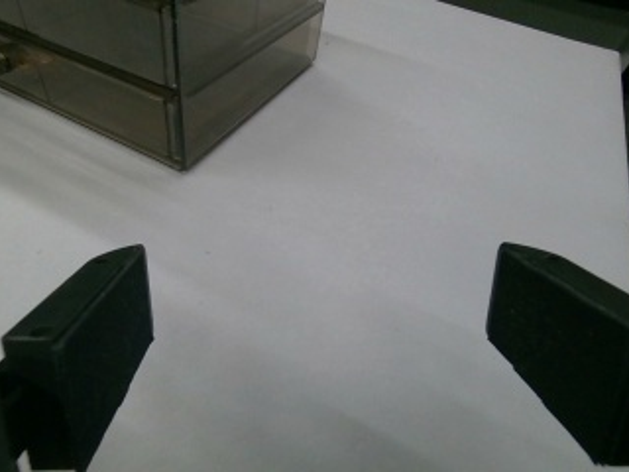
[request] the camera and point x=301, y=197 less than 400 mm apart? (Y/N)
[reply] Y.
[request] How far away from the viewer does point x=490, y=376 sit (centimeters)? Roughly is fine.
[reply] 14 cm.
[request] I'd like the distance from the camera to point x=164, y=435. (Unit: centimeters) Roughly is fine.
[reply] 11 cm.
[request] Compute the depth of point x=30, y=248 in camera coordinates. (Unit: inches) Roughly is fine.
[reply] 6 in.
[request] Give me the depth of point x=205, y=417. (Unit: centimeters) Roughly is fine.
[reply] 12 cm.
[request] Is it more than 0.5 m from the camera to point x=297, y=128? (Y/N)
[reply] N.
